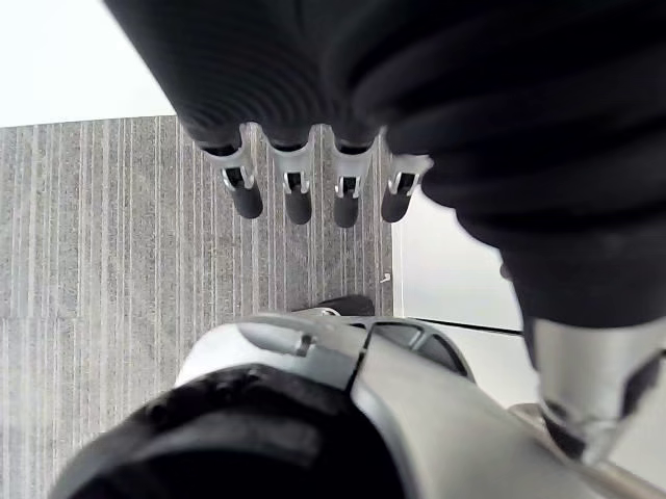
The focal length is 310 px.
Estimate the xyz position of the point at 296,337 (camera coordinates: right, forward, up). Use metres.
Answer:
(-0.018, 0.119, -0.030)

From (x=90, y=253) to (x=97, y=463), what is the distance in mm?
698

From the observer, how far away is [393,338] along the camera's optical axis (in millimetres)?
142

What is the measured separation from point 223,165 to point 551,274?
126 millimetres

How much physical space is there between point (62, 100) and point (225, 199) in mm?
347

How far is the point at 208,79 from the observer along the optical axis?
2.88 inches

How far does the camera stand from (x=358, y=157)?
14.0cm

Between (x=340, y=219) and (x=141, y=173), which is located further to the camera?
(x=141, y=173)

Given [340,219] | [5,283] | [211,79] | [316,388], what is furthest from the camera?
[5,283]

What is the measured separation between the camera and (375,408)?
91 mm

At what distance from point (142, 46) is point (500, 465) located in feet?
0.41

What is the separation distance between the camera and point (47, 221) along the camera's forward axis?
62.8cm

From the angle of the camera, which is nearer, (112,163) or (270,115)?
(270,115)

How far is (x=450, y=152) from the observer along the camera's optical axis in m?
0.06

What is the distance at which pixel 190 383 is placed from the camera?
3.84 inches

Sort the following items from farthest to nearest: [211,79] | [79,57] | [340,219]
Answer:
[79,57] → [340,219] → [211,79]

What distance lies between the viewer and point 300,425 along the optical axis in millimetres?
87

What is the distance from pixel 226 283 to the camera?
2.016ft

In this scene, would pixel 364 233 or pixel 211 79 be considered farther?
pixel 364 233

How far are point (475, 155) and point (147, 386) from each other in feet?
2.40

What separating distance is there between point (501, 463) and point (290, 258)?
1.831 ft

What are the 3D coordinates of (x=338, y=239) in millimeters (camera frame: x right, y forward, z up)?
(-8, 618, 38)

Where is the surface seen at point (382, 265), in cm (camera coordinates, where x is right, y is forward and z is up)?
(7.8, 61.5, -1.3)
